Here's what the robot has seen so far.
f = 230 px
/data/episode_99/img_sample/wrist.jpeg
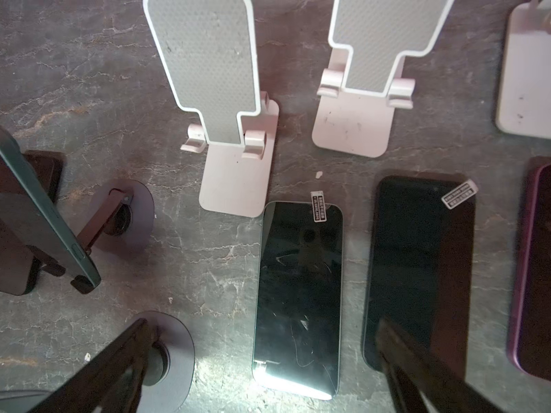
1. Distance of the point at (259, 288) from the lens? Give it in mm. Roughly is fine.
It's about 207 mm away.
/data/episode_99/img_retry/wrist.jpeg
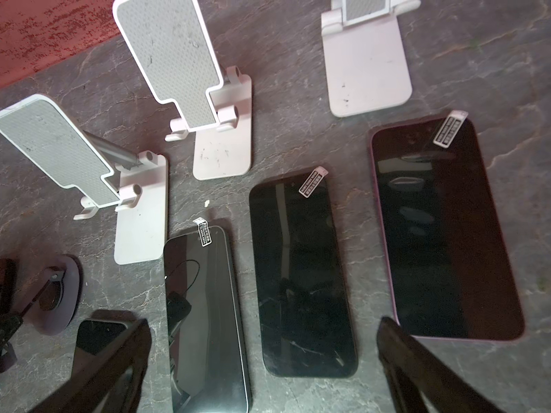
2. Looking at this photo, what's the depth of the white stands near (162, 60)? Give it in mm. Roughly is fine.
The white stands near (162, 60) sits about 172 mm away.
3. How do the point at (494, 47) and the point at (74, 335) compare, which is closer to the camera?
That's the point at (494, 47).
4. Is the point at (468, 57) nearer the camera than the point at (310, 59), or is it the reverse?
the point at (468, 57)
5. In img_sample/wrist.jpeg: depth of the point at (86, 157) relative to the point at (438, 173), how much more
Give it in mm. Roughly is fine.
The point at (86, 157) is farther by 46 mm.
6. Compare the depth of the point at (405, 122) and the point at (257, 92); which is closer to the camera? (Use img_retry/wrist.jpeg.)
I'd say the point at (405, 122).
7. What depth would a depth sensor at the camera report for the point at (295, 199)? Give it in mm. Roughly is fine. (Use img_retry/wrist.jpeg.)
205 mm, roughly.
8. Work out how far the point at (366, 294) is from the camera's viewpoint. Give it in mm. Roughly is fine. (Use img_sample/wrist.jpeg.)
199 mm.
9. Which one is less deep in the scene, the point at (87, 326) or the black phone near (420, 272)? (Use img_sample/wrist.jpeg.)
Looks like the black phone near (420, 272).
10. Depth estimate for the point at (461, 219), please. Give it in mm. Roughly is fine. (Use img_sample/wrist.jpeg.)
193 mm.
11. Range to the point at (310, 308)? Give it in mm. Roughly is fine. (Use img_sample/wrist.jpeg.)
Around 200 mm.
